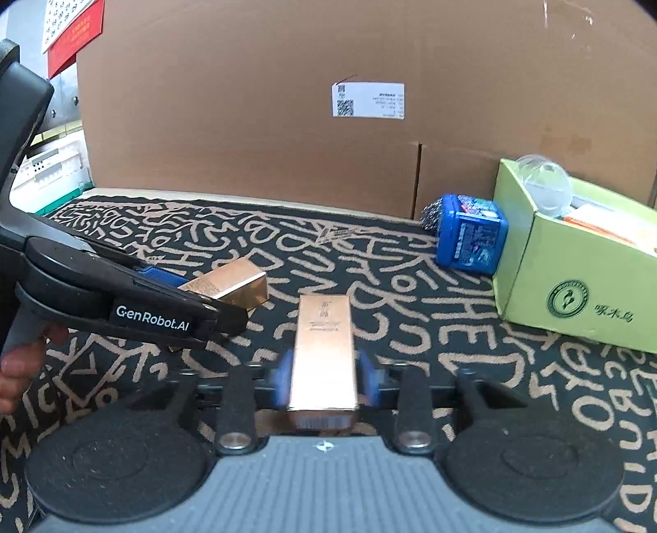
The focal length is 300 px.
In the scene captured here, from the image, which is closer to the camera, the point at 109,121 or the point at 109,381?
the point at 109,381

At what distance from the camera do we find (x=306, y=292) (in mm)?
229

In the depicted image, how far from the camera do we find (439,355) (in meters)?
0.176

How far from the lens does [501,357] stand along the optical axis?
0.170 m

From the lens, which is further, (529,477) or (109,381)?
(109,381)

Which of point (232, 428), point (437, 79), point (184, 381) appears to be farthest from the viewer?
point (437, 79)

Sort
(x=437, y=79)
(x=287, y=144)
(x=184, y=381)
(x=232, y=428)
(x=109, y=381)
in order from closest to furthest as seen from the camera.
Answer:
(x=232, y=428) < (x=184, y=381) < (x=109, y=381) < (x=437, y=79) < (x=287, y=144)

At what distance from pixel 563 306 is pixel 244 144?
0.391m

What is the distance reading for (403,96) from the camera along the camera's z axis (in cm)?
27.5

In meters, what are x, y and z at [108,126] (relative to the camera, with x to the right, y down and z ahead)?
(-0.411, -0.289, 0.422)

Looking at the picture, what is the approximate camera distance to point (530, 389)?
0.480 feet

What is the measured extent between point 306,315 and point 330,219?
0.216m

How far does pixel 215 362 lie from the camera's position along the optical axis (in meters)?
0.172

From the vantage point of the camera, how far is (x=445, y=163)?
30.2 cm

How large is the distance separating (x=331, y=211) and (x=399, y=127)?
13.0 cm

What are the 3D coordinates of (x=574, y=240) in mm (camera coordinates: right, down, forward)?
(155, -23, 141)

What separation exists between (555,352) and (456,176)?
21.6 centimetres

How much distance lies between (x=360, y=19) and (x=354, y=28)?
12 mm

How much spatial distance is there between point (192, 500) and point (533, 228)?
0.204m

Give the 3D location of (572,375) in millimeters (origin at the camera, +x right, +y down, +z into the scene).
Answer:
(170, 67, 149)

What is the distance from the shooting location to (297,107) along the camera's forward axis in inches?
12.53

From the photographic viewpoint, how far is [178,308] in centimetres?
10.2

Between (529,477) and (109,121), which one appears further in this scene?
(109,121)
